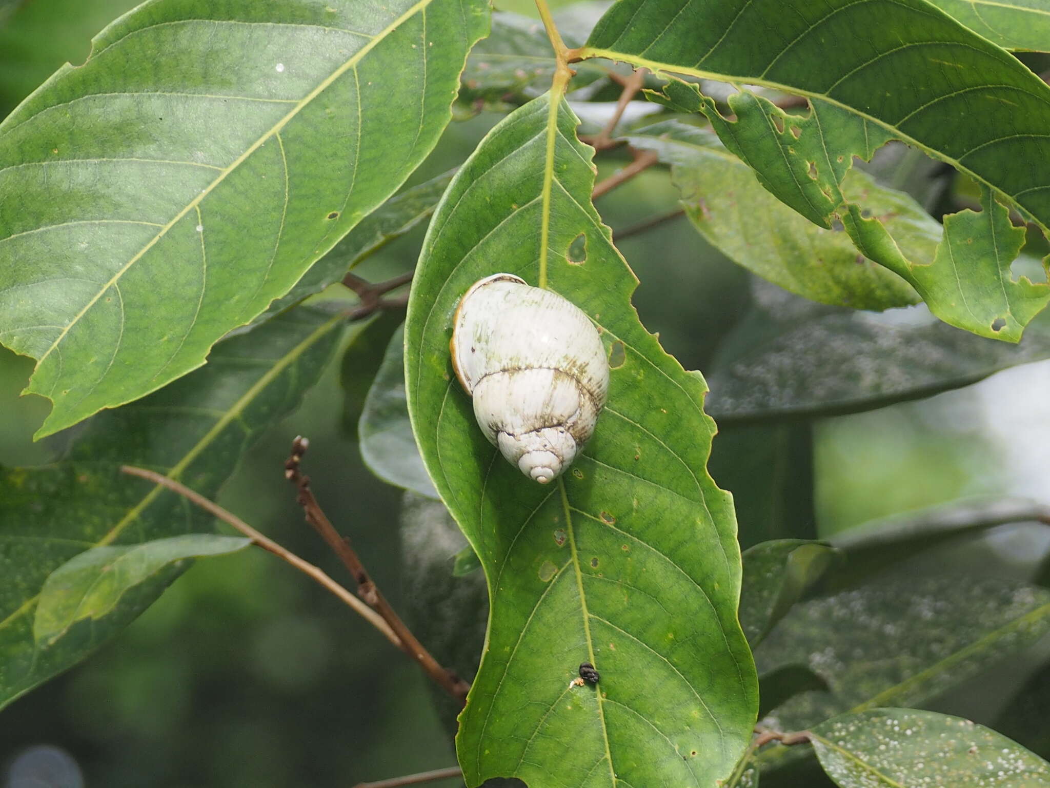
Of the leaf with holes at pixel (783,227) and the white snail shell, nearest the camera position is the white snail shell.
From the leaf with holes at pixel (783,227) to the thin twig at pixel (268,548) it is 0.14 m.
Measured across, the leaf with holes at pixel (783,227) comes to 0.03 m.
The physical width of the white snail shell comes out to 0.03 m.
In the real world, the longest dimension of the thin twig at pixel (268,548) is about 0.08 m.
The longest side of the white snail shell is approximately 0.04 m.
